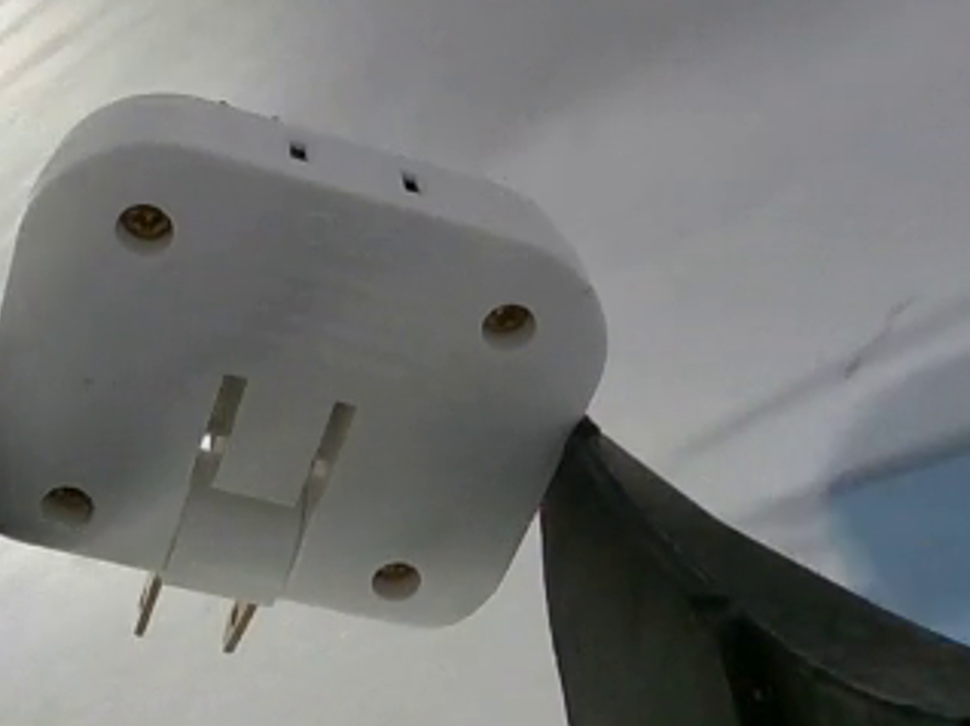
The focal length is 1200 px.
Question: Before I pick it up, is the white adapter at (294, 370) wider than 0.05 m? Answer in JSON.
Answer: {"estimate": true}

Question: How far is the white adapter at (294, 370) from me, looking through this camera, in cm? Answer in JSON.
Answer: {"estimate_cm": 12.9}

